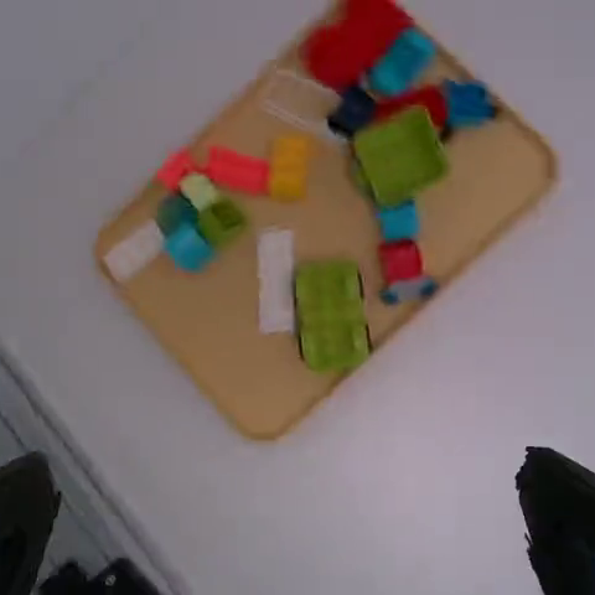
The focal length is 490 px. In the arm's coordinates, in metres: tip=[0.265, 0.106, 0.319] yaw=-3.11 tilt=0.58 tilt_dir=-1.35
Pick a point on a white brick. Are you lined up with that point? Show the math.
White brick: pixel (277, 282)
Going straight down, the gripper lands at: (334, 381)
Gap right in the image ≈ -0.052 m
Gap up in the image ≈ 0.093 m
Image right, in the arm's axes = (cos(yaw), sin(yaw)) = (cos(-3.11), sin(-3.11)) = (-1.000, -0.032)
Image up, in the arm's axes = (-sin(yaw), cos(yaw)) = (0.032, -1.000)
Move = gap right × image right + gap up × image up = -0.052 × (-1.000, -0.032) + 0.093 × (0.032, -1.000) = (0.055, -0.091) m
New position = tip + move = (0.265, 0.106) + (0.055, -0.091) = (0.320, 0.015) m
Distance to move = √(0.055² + (-0.091)²) = 0.106 m
Lined up (within 0.02 m)? 0.106 ≥ 0.02, so no
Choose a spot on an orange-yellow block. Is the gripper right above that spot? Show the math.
Orange-yellow block: pixel (289, 167)
Going straight down, the gripper lands at: (334, 381)
Gap right in the image ≈ -0.038 m
Gap up in the image ≈ 0.194 m
Image right, in the arm's axes = (cos(yaw), sin(yaw)) = (cos(-3.11), sin(-3.11)) = (-1.000, -0.032)
Image up, in the arm's axes = (-sin(yaw), cos(yaw)) = (0.032, -1.000)
Move = gap right × image right + gap up × image up = -0.038 × (-1.000, -0.032) + 0.194 × (0.032, -1.000) = (0.044, -0.193) m
New position = tip + move = (0.265, 0.106) + (0.044, -0.193) = (0.309, -0.087) m
Distance to move = √(0.044² + (-0.193)²) = 0.198 m
Lined up (within 0.02 m)? 0.198 ≥ 0.02, so no
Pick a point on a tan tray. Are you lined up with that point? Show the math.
Tan tray: pixel (252, 417)
Going straight down, the gripper lands at: (334, 381)
Gap right in the image ≈ -0.077 m
Gap up in the image ≈ -0.033 m
Image right, in the arm's axes = (cos(yaw), sin(yaw)) = (cos(-3.11), sin(-3.11)) = (-1.000, -0.032)
Image up, in the arm's axes = (-sin(yaw), cos(yaw)) = (0.032, -1.000)
Move = gap right × image right + gap up × image up = -0.077 × (-1.000, -0.032) + (-0.033) × (0.032, -1.000) = (0.076, 0.035) m
New position = tip + move = (0.265, 0.106) + (0.076, 0.035) = (0.341, 0.141) m
Distance to move = √(0.076² + 0.035²) = 0.084 m
Lined up (within 0.02 m)? 0.084 ≥ 0.02, so no
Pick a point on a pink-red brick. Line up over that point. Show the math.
Pink-red brick: pixel (237, 170)
Going straight down, the gripper lands at: (334, 381)
Gap right in the image ≈ -0.088 m
Gap up in the image ≈ 0.198 m
Image right, in the arm's axes = (cos(yaw), sin(yaw)) = (cos(-3.11), sin(-3.11)) = (-1.000, -0.032)
Image up, in the arm's axes = (-sin(yaw), cos(yaw)) = (0.032, -1.000)
Move = gap right × image right + gap up × image up = -0.088 × (-1.000, -0.032) + 0.198 × (0.032, -1.000) = (0.094, -0.195) m
New position = tip + move = (0.265, 0.106) + (0.094, -0.195) = (0.359, -0.089) m
Distance to move = √(0.094² + (-0.195)²) = 0.216 m
Lined up before moving (within 0.02 m)? 0.216 ≥ 0.02, so no
